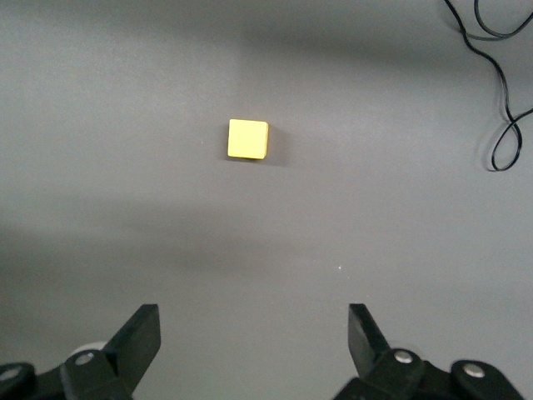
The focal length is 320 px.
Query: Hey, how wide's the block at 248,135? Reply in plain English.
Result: 2.0 in, roughly.
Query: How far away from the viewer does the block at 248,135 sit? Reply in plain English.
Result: 17.2 in or so.
